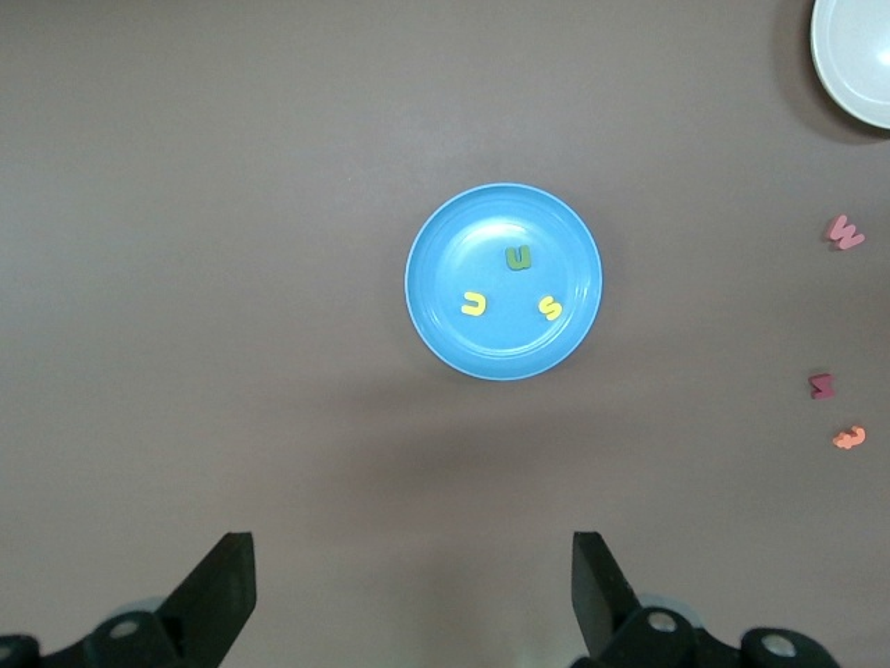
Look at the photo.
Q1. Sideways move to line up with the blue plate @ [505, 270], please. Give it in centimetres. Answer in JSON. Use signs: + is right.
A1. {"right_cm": 6.8}

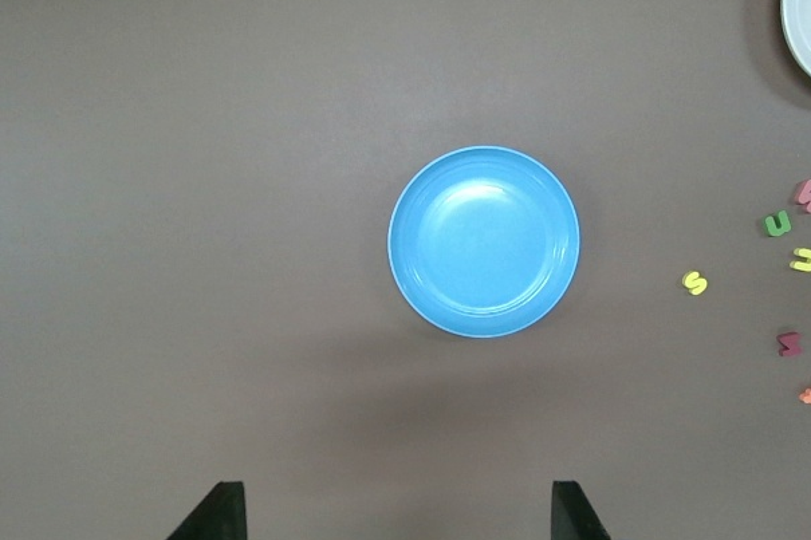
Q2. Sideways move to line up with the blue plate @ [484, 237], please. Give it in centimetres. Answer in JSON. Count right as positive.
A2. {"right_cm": 6.4}

